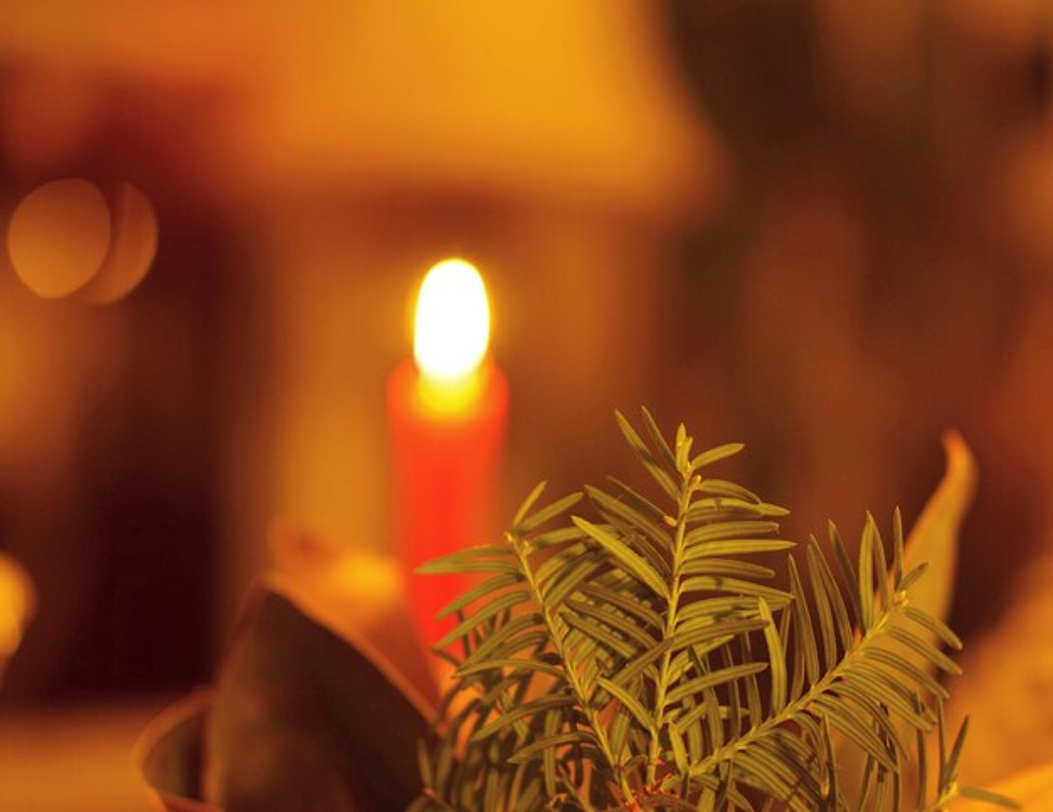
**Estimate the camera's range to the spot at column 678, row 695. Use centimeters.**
21.9 centimeters

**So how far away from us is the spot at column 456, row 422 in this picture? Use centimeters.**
33.9 centimeters

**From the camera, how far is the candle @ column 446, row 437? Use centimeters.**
33.8 centimeters

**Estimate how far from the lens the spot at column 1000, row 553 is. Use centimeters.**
45.4 centimeters

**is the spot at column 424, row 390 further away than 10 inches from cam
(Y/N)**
Y

